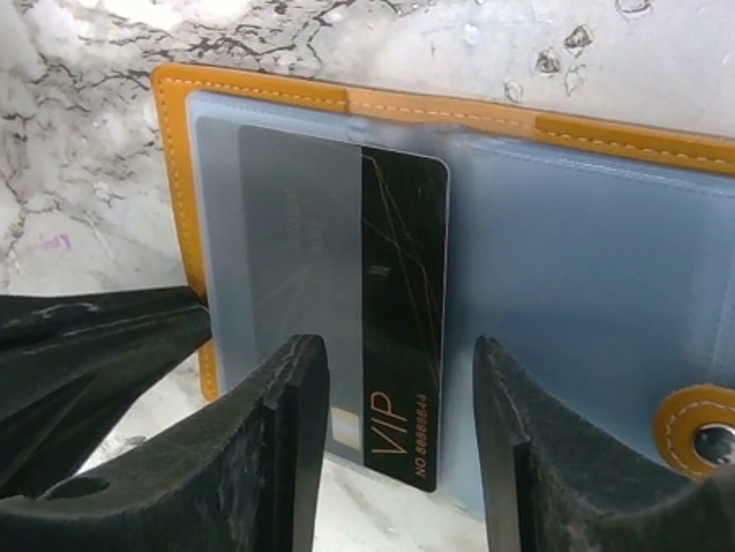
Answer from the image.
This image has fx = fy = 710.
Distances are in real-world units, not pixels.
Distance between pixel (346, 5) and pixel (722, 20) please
76 mm

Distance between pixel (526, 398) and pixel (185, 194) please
124 mm

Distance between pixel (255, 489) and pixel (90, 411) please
119 mm

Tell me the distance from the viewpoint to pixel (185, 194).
196 mm

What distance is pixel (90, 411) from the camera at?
189 mm

